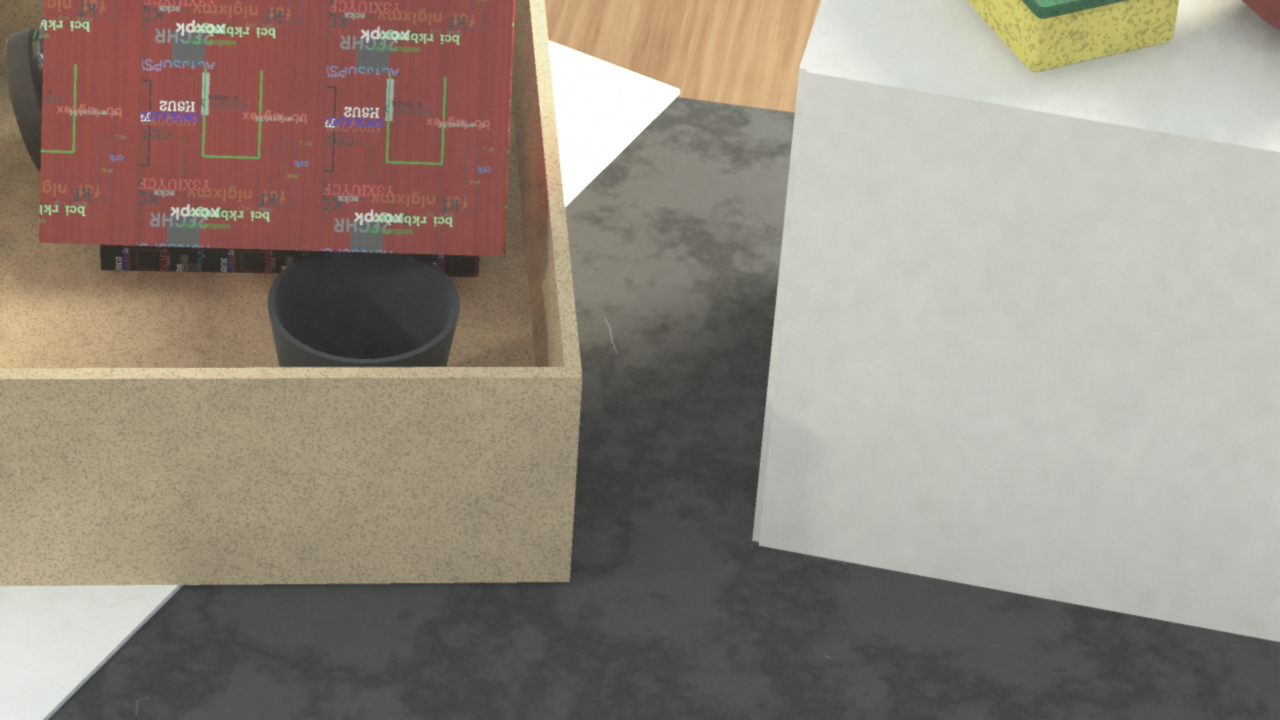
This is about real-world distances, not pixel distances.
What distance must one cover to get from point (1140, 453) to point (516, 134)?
0.444m

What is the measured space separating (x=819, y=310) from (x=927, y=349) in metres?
0.050

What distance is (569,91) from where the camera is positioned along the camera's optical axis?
2.156 metres

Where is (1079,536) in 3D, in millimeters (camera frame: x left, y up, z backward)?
(-198, -80, -1844)

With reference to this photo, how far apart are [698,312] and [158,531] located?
33.1cm

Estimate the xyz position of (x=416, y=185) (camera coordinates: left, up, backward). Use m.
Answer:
(0.102, 0.079, -1.863)

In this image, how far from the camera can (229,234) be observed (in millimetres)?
1855

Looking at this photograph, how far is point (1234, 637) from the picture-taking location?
1.858m

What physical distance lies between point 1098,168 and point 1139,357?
0.100 metres

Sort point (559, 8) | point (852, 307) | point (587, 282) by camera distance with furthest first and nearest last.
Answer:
1. point (559, 8)
2. point (587, 282)
3. point (852, 307)

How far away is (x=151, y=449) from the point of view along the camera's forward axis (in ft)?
5.870

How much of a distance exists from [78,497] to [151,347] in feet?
0.576

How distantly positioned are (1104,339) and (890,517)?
0.484 feet

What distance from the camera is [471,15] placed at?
185.5cm

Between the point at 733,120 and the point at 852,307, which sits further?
the point at 733,120

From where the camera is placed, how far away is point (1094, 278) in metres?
1.755

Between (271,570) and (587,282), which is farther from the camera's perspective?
(587,282)

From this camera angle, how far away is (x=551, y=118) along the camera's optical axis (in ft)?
6.332

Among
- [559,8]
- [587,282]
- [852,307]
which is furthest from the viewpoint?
[559,8]

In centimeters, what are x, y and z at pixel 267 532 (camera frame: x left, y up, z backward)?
(16.6, -7.7, -182.5)

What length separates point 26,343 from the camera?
1962mm

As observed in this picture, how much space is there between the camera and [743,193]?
2.099 metres
